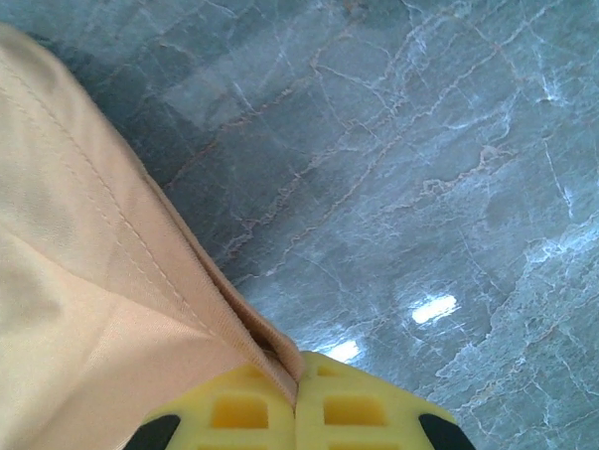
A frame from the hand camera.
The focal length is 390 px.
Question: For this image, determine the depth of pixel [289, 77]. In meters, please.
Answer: 0.129 m

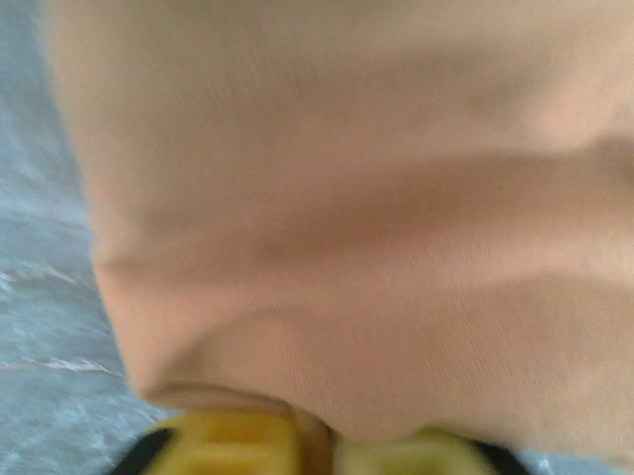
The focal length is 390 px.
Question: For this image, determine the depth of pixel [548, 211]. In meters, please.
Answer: 0.076 m

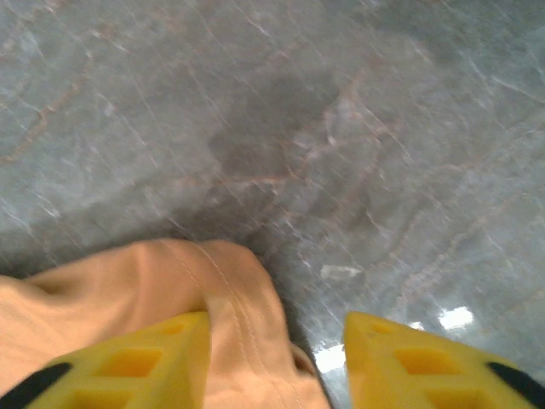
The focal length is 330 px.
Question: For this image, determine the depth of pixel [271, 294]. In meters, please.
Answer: 0.115 m

